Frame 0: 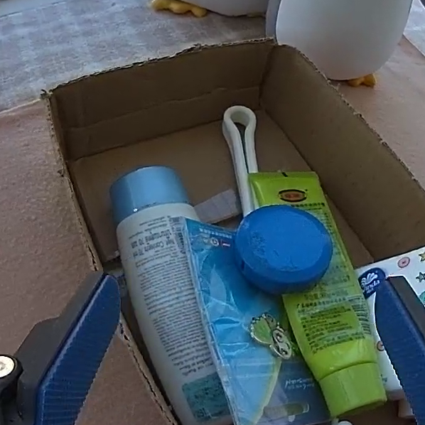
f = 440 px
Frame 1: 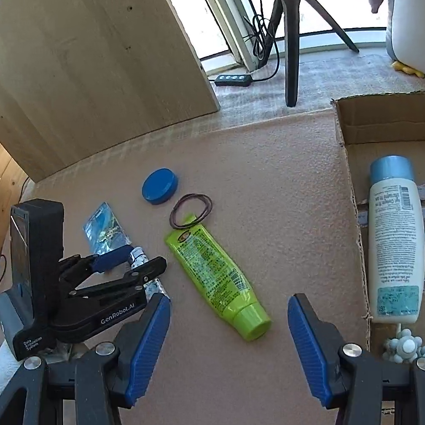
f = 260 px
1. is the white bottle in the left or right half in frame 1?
right
